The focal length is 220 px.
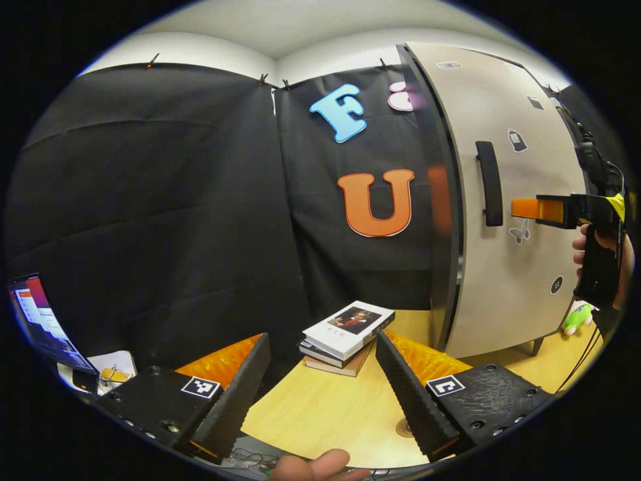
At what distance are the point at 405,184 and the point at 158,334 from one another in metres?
1.100

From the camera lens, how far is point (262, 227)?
0.822 m

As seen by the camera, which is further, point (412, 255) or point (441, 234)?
point (412, 255)

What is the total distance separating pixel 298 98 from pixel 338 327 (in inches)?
43.68

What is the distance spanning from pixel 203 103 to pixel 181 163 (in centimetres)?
30.5

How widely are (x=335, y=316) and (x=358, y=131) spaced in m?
0.803

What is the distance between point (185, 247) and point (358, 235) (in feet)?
2.142

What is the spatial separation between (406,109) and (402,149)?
21.6 cm

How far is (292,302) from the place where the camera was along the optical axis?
0.932 meters

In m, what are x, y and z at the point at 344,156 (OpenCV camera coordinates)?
(0.095, -0.393, 0.816)

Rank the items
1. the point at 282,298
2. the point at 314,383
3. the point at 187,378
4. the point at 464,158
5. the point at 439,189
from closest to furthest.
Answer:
the point at 187,378 → the point at 464,158 → the point at 439,189 → the point at 314,383 → the point at 282,298

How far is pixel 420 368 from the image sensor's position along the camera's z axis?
87 mm

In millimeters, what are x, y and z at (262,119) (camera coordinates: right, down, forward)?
(-262, -602, 778)

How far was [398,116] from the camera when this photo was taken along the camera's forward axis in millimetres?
691

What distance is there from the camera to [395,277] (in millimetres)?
823

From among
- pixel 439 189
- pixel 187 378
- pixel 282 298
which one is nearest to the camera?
pixel 187 378

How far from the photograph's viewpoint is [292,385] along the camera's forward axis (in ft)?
1.456

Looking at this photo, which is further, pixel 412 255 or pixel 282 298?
pixel 282 298

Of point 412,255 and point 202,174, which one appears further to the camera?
point 412,255

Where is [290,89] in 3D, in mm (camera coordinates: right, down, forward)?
(-165, -880, 828)

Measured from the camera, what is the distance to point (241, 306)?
0.761m

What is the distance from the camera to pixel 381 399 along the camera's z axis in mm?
357

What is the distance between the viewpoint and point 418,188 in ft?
2.378
